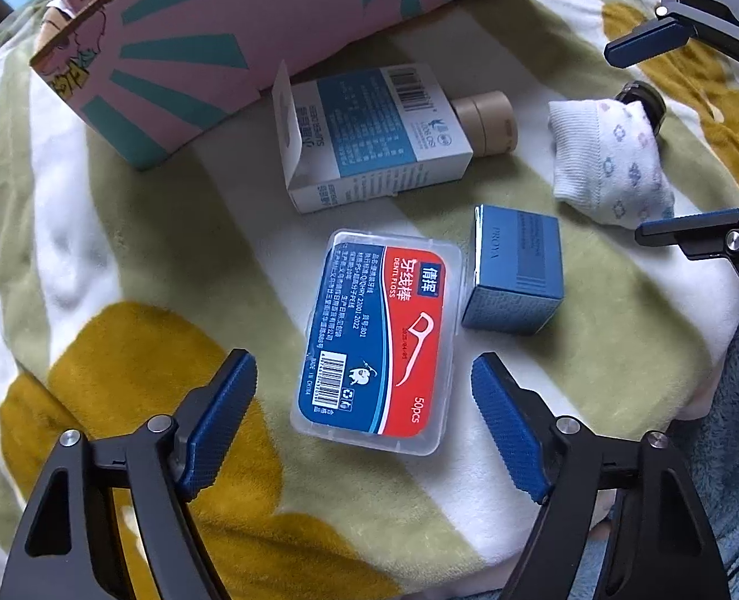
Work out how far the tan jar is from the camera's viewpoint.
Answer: 13.8cm
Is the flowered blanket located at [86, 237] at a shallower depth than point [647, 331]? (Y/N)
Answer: N
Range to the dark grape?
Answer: Can't see any dark grape
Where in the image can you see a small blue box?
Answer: [516, 270]
